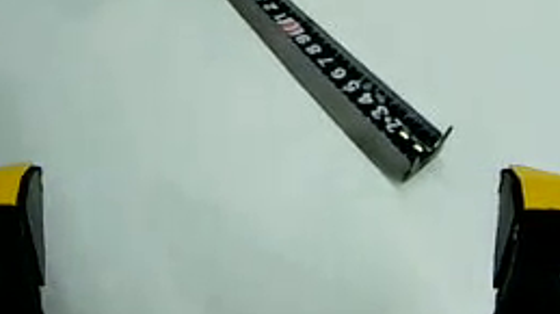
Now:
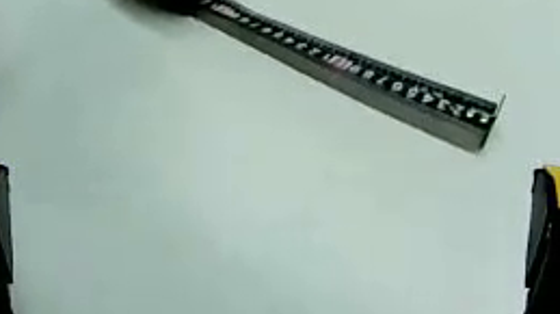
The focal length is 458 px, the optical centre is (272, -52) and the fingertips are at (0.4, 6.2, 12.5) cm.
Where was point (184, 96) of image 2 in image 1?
[132, 20]
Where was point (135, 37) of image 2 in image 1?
out of view
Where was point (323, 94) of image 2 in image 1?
[262, 57]
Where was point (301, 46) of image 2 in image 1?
out of view
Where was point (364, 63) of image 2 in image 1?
[315, 35]
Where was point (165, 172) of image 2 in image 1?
[76, 88]
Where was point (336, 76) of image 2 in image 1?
[281, 41]
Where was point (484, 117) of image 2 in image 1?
[419, 145]
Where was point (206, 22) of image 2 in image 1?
out of view
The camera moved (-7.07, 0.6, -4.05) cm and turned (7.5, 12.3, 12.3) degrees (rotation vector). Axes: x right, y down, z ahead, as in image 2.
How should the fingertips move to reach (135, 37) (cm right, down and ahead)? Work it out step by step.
Same point in image 1: out of view, so can't triangulate
Estimated depth ≈ 32.7 cm
Right of the camera ≈ -10.3 cm
Down from the camera ≈ 6.7 cm
Offset = (right, down, depth) - fingertips = (-10.3, 6.7, 32.7) - (0.4, 6.2, 12.5) = (-10.7, 0.5, 20.2) cm
Would the fingertips close on that exact spot? no
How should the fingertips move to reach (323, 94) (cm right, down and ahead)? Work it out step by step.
Same point in image 1: (262, 57)
Lens distortion: small
Without the rotation = (262, 57) rotated by (-7.5, -12.3, -12.3) degrees = (192, 136)
Shift in x = 192 - 323 = -131 px
Pixels from centre = 192 - 272 = -80 px
Depth = (focal length × move right - pixels from centre × move ahead) / shift = (458 × (-7.07) - (-80) × (-4.05)) / (-131) = (-3238.06 - 324) / (-131) = -3562.06 / (-131) = 27.2 cm
Right of the camera ≈ 3.1 cm
Down from the camera ≈ 9.0 cm
Offset = (right, down, depth) - fingertips = (3.1, 9.0, 27.2) - (0.4, 6.2, 12.5) = (2.7, 2.8, 14.7) cm
Would the fingertips close on that exact spot? no
